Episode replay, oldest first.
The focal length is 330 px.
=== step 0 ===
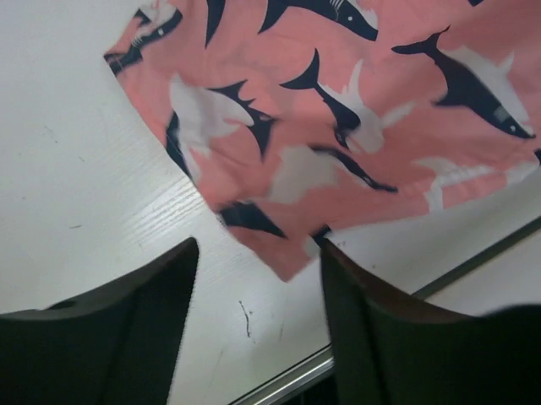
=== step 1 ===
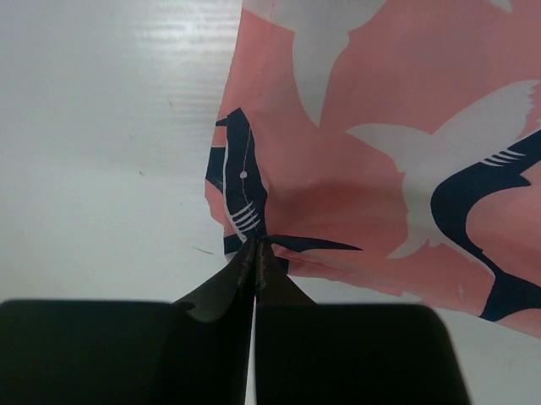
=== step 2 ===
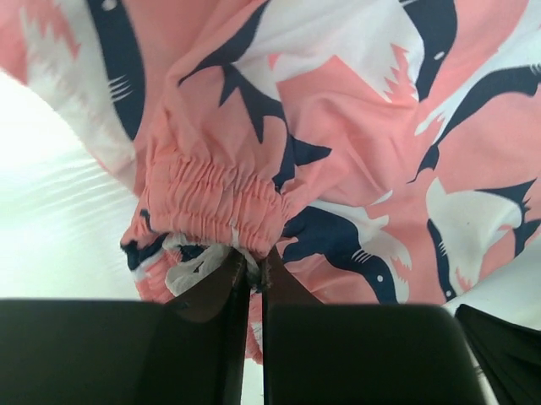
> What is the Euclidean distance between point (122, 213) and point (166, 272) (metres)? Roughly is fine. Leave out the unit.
0.05
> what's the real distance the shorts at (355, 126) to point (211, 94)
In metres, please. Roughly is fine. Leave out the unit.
0.08
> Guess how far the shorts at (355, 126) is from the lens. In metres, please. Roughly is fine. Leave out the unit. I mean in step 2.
0.17
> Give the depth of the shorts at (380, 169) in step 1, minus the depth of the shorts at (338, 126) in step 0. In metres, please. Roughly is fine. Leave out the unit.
-0.15
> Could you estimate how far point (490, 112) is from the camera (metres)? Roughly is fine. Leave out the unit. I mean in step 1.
0.14
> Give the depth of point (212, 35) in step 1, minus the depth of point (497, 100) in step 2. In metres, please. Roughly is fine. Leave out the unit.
-0.06
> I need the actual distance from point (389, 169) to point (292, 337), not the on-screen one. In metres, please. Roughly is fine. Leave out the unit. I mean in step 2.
0.18
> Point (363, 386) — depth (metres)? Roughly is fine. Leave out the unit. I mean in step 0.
0.08
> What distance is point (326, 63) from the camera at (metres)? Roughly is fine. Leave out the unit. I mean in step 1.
0.14
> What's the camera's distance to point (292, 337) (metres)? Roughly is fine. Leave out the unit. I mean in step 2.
0.03
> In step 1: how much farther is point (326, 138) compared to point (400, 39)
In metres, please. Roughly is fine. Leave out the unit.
0.02
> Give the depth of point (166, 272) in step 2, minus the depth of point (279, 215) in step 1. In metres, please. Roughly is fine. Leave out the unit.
-0.03
